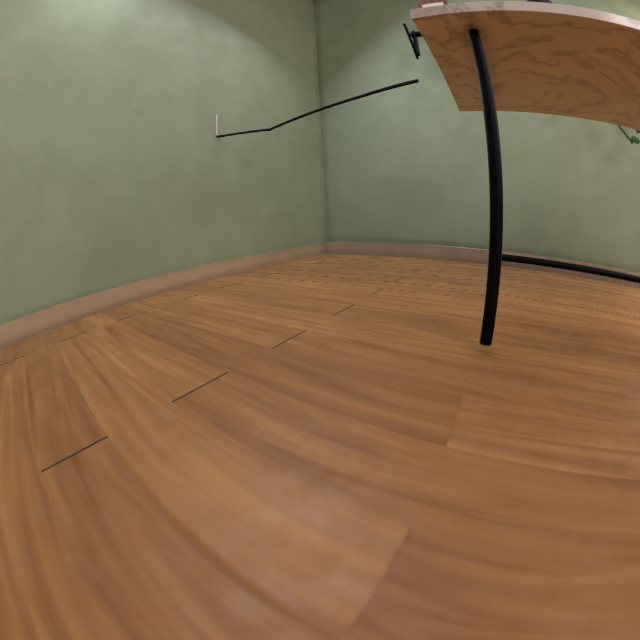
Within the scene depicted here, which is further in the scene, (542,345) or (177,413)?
(542,345)

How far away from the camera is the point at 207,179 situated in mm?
1425

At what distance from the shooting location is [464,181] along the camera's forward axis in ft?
5.65

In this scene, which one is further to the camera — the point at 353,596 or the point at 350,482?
the point at 350,482

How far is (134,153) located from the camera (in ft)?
3.40

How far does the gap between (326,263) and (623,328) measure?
5.452 ft

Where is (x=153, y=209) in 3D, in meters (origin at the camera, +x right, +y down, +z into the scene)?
(-0.813, -0.539, 1.203)

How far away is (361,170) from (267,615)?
8.088 ft

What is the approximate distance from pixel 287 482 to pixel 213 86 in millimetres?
1931

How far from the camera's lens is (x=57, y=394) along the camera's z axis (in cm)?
43.2

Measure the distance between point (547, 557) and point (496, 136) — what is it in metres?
0.64

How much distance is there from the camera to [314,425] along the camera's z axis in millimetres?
388

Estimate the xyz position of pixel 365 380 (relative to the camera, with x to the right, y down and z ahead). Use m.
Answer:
(0.079, 0.105, 0.496)

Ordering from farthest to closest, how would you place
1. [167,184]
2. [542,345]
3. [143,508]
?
[167,184], [542,345], [143,508]

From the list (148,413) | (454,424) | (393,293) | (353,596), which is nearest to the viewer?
(353,596)

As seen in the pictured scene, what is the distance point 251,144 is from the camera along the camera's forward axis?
1.62 metres

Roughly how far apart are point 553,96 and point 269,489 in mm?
1195

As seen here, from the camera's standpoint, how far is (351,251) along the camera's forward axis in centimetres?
234.7

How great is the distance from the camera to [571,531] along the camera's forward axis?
159mm

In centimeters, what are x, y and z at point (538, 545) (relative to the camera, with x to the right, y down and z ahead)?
(20.5, 21.2, 16.2)

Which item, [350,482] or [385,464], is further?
[385,464]

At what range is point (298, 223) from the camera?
2150mm

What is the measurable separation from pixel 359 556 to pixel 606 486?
30.5 centimetres
